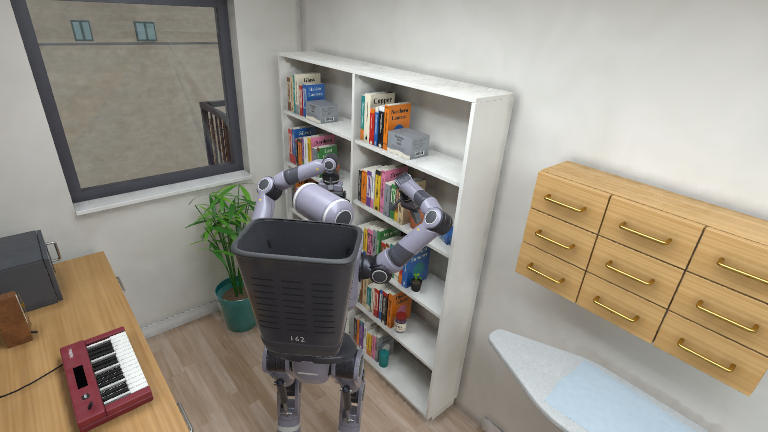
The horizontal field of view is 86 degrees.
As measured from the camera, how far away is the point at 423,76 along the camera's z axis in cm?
193.0

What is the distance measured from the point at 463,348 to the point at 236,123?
2003mm

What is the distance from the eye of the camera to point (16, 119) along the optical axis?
6.426ft

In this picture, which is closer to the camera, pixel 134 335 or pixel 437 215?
pixel 437 215

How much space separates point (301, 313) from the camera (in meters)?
1.34

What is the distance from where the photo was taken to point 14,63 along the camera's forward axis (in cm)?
188.3

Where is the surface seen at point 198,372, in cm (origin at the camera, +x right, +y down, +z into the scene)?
(-114.6, 96.7, 257.0)

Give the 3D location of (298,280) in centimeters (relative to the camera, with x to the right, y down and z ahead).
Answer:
(-25.9, 19.5, 125.8)

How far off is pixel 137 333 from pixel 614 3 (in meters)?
2.19

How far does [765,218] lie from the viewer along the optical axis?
3.866 feet

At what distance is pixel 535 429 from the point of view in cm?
204.4

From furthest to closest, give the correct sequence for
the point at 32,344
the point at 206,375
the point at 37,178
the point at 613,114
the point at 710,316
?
1. the point at 206,375
2. the point at 37,178
3. the point at 32,344
4. the point at 613,114
5. the point at 710,316

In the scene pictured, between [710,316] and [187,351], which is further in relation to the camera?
[187,351]

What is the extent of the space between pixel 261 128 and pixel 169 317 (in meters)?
1.44

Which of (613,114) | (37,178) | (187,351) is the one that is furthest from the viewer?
(187,351)

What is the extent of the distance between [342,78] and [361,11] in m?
0.40

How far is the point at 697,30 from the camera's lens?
1186 millimetres

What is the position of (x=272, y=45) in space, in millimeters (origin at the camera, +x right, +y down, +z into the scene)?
(-702, -1074, 2621)

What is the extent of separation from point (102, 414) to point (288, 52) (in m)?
2.03

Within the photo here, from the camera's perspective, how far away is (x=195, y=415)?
7.566ft

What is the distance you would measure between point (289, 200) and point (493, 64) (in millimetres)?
1744

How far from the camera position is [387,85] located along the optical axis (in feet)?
7.10

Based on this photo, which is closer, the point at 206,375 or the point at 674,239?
the point at 674,239
